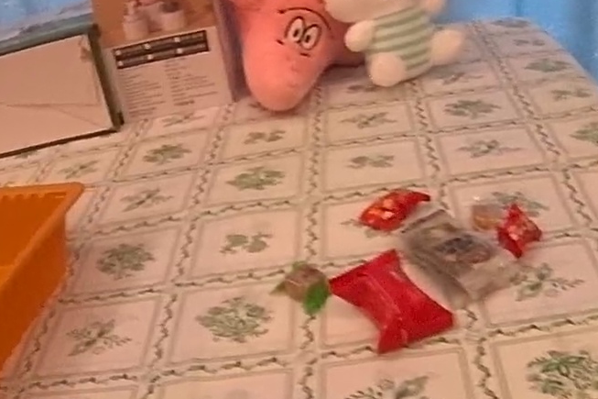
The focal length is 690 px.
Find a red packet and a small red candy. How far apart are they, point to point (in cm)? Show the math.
Red packet: pixel (394, 302), depth ≈ 39.8 cm
Small red candy: pixel (394, 205), depth ≈ 49.9 cm
Difference across the image ≈ 6.8 cm
Depth difference = 49.9 − 39.8 = 10.1 cm
Total distance = √(difference across the image² + depth difference²) = √(6.8² + 10.1²) = 12.2 cm
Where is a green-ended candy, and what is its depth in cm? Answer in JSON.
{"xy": [305, 283], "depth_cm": 44.2}
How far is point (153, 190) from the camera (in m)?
0.590
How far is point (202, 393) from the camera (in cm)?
39.4
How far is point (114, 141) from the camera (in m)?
0.701
